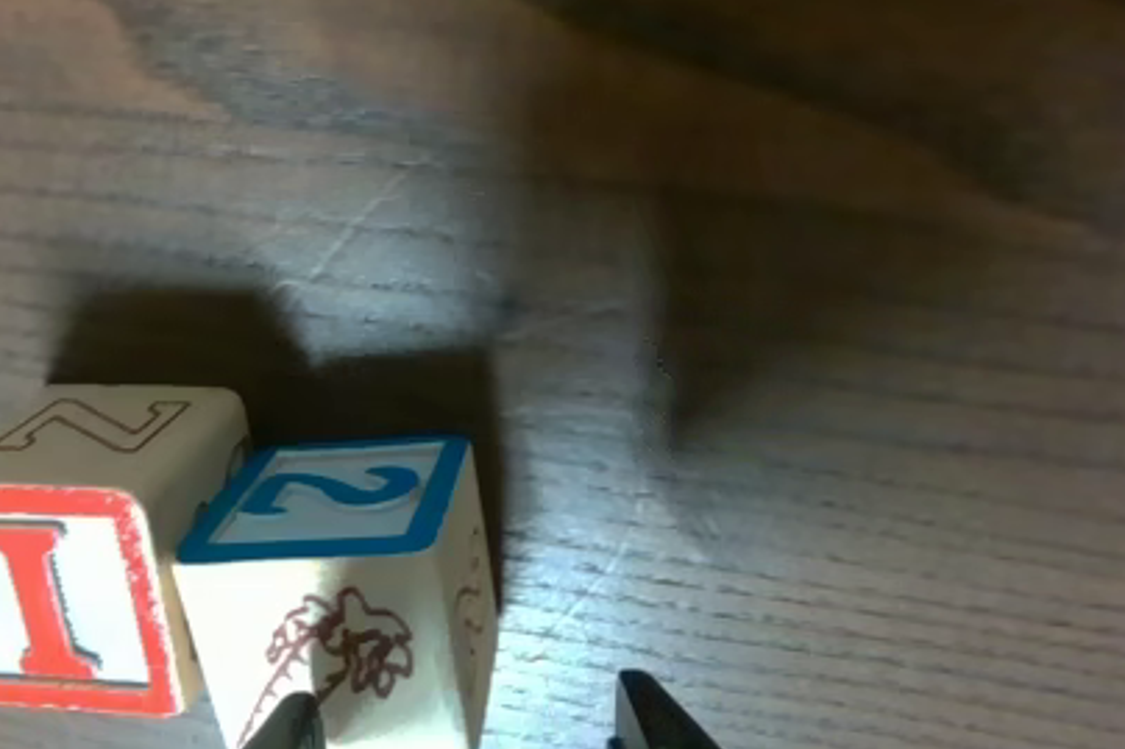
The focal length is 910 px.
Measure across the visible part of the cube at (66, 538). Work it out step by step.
Actual span ≈ 4.0 cm
Endpoints: (53, 705), (79, 386)
Span in pixels = √((79 - 53)² + (705 - 386)²) = 320 px
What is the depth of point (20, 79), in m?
0.108
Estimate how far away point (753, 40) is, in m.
0.094
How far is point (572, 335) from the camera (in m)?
0.109
